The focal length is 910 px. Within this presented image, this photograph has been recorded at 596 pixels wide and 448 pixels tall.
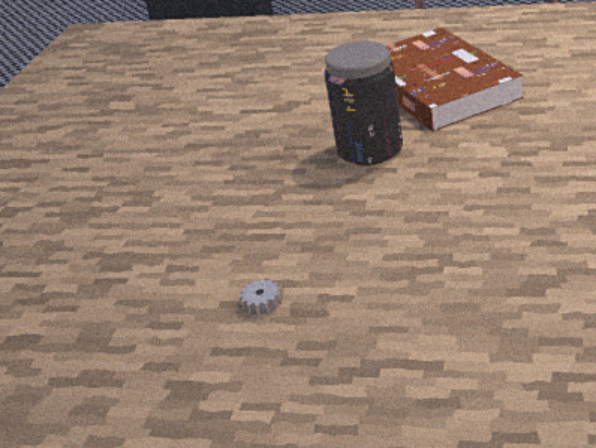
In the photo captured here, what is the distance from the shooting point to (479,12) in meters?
1.440

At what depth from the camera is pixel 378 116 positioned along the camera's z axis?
1.068 m

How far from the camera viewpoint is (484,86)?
1.160 m

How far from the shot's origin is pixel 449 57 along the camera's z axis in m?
1.244

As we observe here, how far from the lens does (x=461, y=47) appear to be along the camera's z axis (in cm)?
126.6

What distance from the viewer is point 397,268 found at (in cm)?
93.5

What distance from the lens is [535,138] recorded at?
43.25 inches

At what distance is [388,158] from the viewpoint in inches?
43.43

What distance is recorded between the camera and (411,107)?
3.897ft
